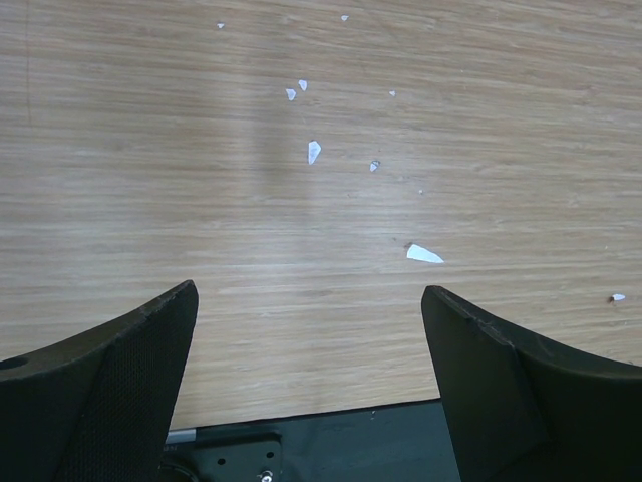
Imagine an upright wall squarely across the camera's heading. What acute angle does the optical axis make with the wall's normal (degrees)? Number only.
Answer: 69
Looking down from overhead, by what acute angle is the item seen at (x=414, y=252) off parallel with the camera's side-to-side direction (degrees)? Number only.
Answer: 13
